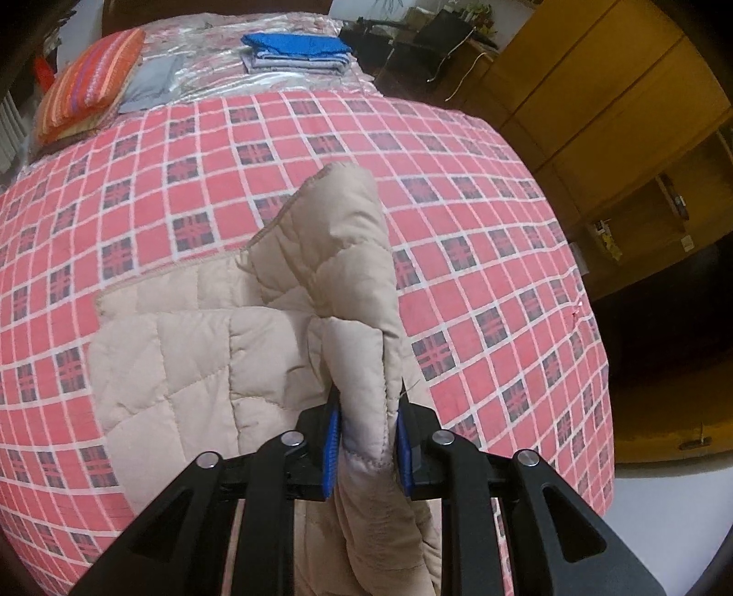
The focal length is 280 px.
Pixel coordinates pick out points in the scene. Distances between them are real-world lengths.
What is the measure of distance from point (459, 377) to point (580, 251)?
1.461 meters

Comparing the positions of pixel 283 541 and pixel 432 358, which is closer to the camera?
pixel 283 541

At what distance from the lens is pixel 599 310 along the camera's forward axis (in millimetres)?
1421

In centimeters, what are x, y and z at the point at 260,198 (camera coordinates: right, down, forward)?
(-11.5, -12.2, 27.7)

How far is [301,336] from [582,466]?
50.7 centimetres

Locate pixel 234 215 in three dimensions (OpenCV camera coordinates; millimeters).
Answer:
(-138, -100, 262)

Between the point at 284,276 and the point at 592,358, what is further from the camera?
the point at 592,358

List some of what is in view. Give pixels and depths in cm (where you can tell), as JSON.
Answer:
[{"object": "beige quilted jacket", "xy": [220, 358], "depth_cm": 15.7}, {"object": "wooden wardrobe", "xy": [619, 92]}, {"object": "bed", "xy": [481, 229], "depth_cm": 36.7}, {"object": "striped pillow", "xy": [87, 83]}]

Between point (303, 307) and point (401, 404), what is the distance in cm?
9.7

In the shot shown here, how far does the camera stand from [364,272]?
115 mm

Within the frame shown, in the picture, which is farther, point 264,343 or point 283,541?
point 264,343

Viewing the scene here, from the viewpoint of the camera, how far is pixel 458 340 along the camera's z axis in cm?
30.2

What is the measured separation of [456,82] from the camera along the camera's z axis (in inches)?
51.52

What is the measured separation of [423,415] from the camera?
0.300 ft

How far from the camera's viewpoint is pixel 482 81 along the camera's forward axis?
3.817 feet

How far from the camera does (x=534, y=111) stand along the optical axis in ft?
3.239

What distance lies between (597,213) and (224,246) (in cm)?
149.2

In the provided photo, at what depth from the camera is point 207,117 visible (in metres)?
0.293
